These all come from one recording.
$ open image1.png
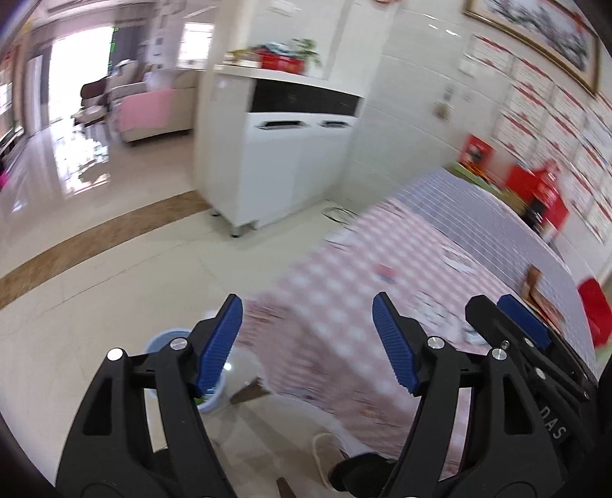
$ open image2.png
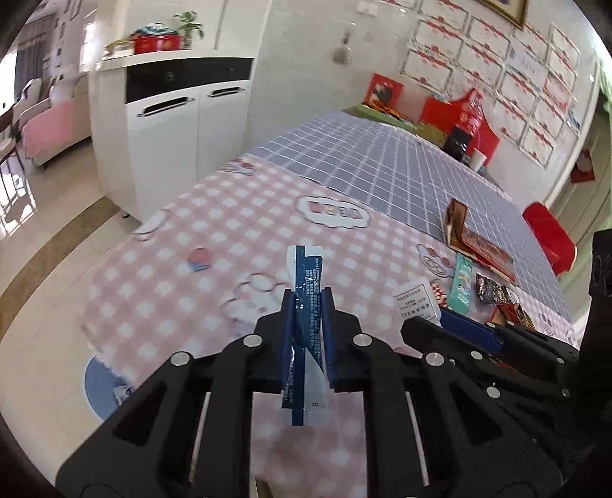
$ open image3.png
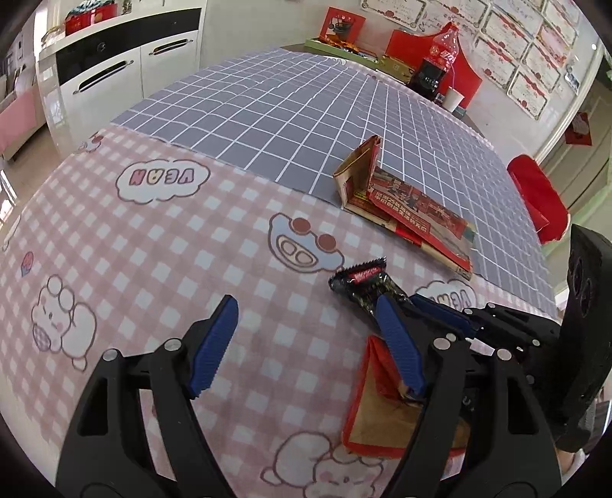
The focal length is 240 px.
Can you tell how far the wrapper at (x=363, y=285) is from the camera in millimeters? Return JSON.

{"estimate_mm": 165}

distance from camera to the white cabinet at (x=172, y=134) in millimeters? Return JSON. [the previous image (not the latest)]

{"estimate_mm": 886}

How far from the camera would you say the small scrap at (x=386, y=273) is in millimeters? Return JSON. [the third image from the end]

{"estimate_mm": 260}

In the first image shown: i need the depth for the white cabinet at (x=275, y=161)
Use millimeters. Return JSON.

{"estimate_mm": 1129}

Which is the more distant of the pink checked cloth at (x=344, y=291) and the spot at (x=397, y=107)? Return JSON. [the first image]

{"estimate": "spot at (x=397, y=107)"}

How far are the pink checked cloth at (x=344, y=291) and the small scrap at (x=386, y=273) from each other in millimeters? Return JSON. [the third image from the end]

{"estimate_mm": 68}

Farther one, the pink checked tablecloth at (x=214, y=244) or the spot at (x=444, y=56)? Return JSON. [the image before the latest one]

{"estimate": "spot at (x=444, y=56)"}

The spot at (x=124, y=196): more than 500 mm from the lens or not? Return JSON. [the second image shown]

{"estimate": true}

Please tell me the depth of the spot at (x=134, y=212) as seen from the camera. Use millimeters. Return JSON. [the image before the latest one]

{"estimate_mm": 939}

